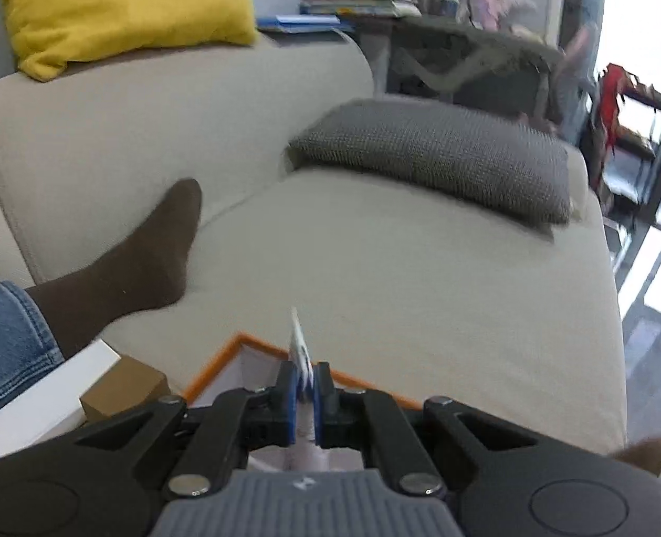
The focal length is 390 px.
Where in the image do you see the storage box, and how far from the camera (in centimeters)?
[229,349], 20.3 centimeters

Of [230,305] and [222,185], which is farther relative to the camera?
[222,185]

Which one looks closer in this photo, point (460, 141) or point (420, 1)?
point (460, 141)

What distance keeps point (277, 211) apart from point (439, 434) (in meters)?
0.527

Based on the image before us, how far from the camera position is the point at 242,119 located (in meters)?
0.618

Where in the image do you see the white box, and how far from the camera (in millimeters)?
(50, 399), 250 millimeters

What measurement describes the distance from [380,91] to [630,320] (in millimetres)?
1189

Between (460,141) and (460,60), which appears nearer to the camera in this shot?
(460,141)

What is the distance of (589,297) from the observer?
0.470 m

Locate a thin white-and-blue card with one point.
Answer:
(300,349)

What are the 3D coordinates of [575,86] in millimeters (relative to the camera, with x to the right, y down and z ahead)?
(818, -604, 1014)

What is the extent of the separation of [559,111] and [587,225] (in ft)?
2.013

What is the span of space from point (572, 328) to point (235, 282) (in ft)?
1.353

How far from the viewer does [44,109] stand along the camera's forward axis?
35.9 cm

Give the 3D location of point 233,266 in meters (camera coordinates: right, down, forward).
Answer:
(-0.115, -0.002, 0.461)

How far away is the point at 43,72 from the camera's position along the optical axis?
1.151 ft

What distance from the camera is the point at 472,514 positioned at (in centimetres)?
4.9

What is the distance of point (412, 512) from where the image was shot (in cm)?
5.0

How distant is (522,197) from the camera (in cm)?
57.3

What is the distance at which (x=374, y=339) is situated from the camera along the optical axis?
0.379m
